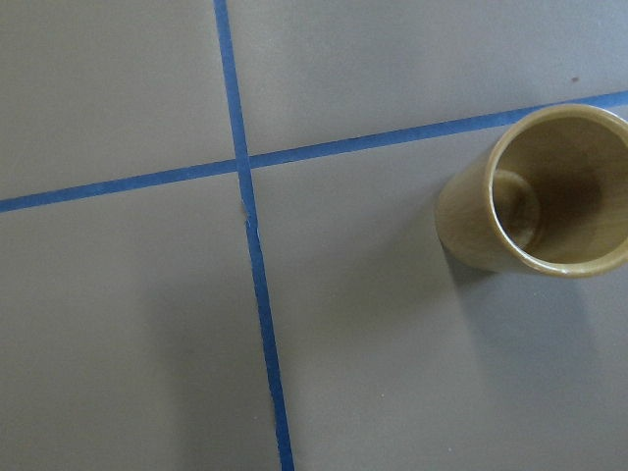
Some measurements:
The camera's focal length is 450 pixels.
Q: How much is the distance from the spot at pixel (339, 439) to the empty wooden cup near (549, 196)? In inches, please.
A: ~9.2in
Q: Depth estimate for the empty wooden cup near (549, 196), please. In inches, please.
A: ~12.4in
Q: How far away from the viewer does the spot at pixel (522, 431) sit? In inches, please.
A: ~13.2in
Q: camera to the spot at pixel (500, 210) distance pls
In inches, please.
A: ~13.1in
